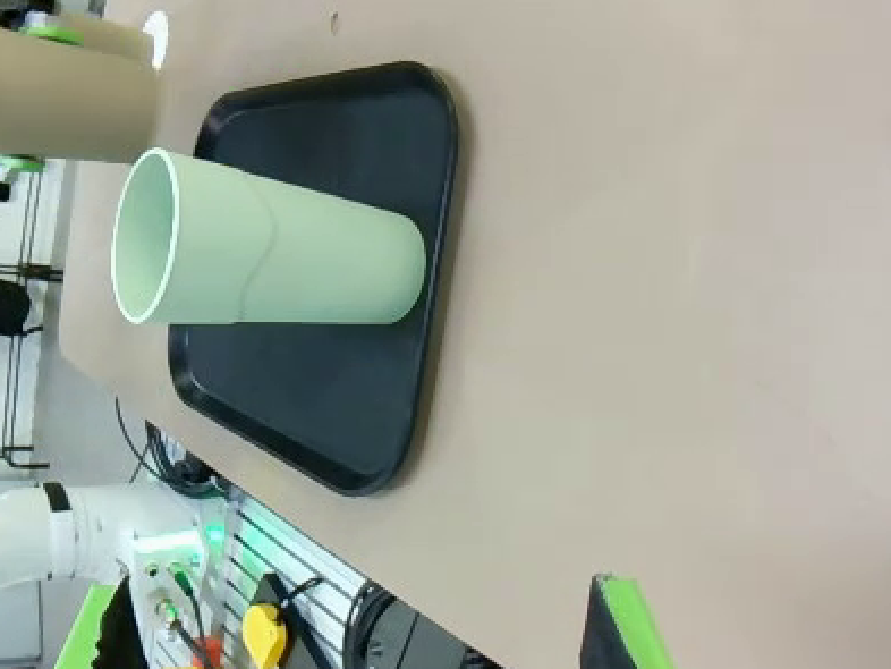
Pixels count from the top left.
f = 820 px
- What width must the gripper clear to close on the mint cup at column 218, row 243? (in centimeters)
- It measures about 7.2 cm.
